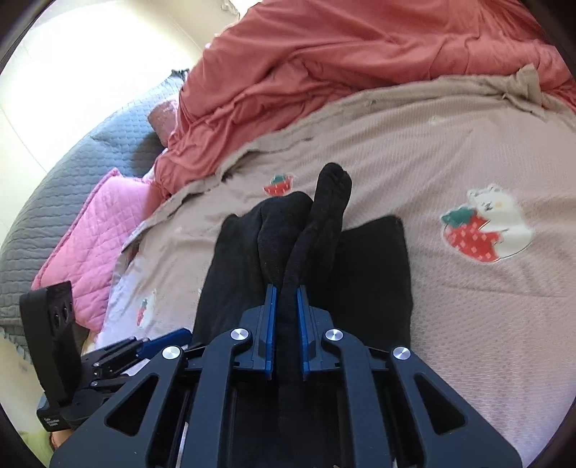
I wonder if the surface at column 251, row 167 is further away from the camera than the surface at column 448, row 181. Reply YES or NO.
YES.
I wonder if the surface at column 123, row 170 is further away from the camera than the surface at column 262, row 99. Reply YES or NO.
YES.
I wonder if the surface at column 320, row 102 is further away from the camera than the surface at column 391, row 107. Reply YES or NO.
YES.
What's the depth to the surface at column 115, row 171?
~0.81 m.
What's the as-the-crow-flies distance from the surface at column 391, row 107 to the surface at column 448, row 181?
~0.20 m.
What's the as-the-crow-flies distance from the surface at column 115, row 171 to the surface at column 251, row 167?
~0.86 m.
